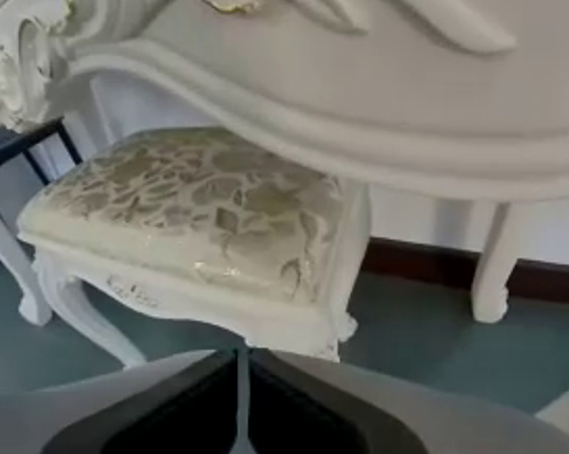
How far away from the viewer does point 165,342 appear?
61.5 centimetres

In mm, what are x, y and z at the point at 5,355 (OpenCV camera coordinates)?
(-666, 334, 577)

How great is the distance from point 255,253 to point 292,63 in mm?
152

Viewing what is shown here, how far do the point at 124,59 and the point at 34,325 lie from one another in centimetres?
84.9

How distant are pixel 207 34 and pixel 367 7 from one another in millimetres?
47

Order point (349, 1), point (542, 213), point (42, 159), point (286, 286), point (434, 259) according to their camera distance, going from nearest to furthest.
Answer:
1. point (349, 1)
2. point (286, 286)
3. point (542, 213)
4. point (434, 259)
5. point (42, 159)

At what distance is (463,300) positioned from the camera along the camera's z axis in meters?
0.612

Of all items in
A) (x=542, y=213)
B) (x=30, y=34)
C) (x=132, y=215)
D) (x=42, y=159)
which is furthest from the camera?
(x=42, y=159)

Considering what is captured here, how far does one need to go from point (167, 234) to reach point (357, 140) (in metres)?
0.185

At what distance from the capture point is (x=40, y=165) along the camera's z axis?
3.003 ft

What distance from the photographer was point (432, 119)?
0.225 ft

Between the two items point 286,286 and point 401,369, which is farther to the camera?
point 401,369

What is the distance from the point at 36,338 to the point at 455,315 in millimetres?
937

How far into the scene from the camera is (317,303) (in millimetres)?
207

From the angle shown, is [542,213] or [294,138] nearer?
[294,138]

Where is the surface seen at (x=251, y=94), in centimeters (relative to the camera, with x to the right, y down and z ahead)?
(-0.9, -3.8, 8.6)

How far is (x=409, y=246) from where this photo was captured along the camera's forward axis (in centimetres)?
62.5

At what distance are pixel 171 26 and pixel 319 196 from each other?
178 mm

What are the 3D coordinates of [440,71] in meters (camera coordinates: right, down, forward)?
(0.035, -0.033, 0.062)

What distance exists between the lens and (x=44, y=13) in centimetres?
10.5

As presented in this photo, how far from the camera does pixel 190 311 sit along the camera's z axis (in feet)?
0.786

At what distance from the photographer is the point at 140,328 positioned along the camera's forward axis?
25.43 inches

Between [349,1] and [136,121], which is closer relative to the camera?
[349,1]
